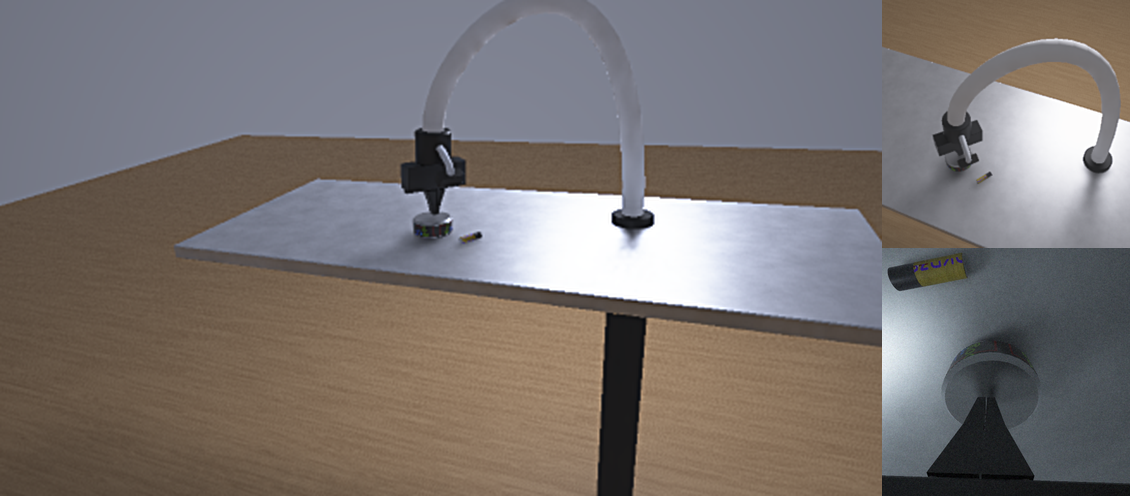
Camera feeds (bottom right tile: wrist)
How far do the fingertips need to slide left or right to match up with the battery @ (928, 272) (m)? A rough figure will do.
I'd say 0.04 metres to the left.
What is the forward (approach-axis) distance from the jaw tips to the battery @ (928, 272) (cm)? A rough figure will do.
2 centimetres or so.
